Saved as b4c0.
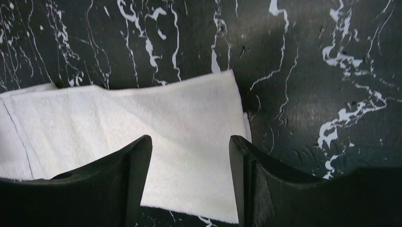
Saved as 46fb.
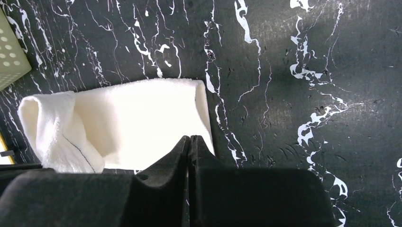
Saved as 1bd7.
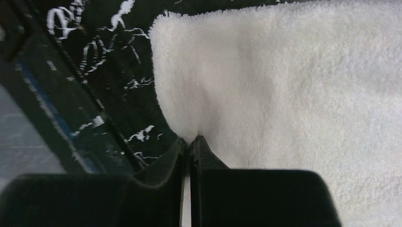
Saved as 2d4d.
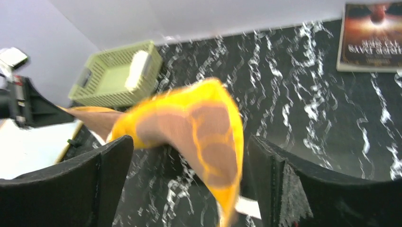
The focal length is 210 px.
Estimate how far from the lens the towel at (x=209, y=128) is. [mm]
268
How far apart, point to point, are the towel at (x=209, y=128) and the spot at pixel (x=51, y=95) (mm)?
791
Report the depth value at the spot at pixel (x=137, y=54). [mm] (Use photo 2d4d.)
685
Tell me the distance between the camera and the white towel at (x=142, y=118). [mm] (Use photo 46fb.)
302
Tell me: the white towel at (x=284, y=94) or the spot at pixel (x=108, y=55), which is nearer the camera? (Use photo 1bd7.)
white towel at (x=284, y=94)
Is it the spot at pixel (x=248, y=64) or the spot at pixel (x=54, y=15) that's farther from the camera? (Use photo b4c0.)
spot at pixel (x=54, y=15)
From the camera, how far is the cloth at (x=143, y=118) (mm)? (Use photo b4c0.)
237
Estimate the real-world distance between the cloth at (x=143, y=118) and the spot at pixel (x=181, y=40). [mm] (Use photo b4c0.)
97
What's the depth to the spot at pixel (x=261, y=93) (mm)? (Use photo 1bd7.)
138
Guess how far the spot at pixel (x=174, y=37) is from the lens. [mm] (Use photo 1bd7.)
129
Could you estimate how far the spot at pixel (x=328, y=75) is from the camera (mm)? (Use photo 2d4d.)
473
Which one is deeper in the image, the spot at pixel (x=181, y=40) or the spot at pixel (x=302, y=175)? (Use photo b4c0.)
spot at pixel (x=181, y=40)
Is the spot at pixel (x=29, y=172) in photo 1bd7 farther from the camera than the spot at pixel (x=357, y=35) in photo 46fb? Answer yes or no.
yes
